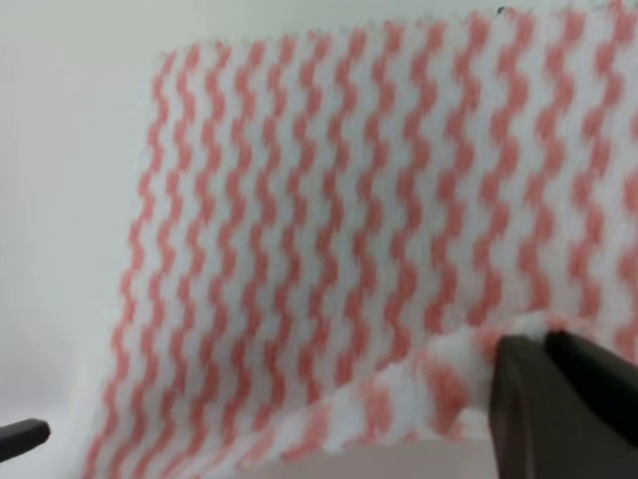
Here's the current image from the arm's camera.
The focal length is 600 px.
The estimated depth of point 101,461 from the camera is 19.7 cm.
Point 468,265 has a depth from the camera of 18.4 cm.
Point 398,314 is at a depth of 18.8 cm.
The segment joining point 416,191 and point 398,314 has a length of 4.0 cm.
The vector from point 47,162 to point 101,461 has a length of 13.5 cm.
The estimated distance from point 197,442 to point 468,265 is 10.0 cm.
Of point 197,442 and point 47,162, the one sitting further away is point 47,162.
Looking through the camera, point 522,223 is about 18.3 cm away.
